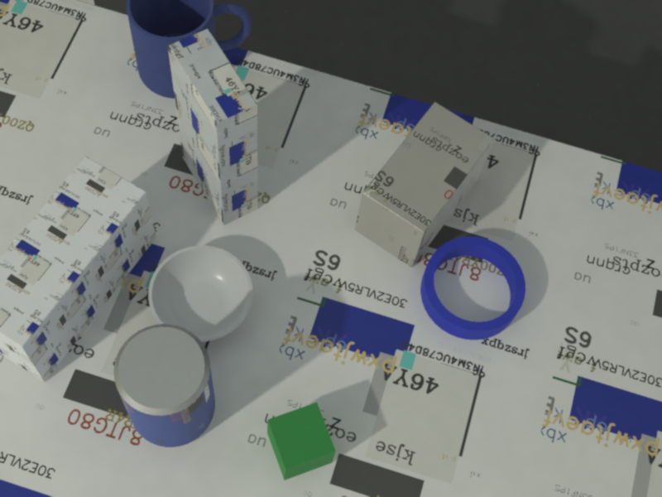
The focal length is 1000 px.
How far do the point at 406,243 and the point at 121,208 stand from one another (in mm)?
256

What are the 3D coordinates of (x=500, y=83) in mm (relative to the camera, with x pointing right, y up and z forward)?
(253, 247, 1494)

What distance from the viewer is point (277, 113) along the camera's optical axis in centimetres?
100.3

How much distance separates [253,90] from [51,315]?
13.02 inches

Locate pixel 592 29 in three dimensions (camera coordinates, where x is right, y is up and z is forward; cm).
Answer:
(34.9, 29.2, 133.5)

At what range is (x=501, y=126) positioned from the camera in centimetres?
101.4

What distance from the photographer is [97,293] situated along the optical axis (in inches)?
34.43

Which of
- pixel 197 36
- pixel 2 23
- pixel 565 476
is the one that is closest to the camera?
pixel 197 36

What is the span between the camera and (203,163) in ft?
2.95

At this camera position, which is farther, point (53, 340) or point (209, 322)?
point (209, 322)

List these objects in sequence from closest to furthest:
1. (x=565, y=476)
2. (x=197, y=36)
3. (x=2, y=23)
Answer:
(x=197, y=36) < (x=565, y=476) < (x=2, y=23)

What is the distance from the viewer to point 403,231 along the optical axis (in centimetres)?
89.4

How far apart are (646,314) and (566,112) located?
63.3 centimetres

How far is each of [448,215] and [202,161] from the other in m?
0.24

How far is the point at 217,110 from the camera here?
786 mm

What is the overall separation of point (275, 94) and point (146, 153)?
145 millimetres

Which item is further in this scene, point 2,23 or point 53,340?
point 2,23

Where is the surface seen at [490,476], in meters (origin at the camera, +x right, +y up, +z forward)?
(0.138, -0.197, 0.863)

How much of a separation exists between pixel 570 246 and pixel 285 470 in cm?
35.6

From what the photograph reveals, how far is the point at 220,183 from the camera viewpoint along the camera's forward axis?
871 millimetres

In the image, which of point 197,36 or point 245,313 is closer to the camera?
point 197,36

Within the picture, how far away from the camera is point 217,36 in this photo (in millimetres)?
1605

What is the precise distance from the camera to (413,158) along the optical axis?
902 mm
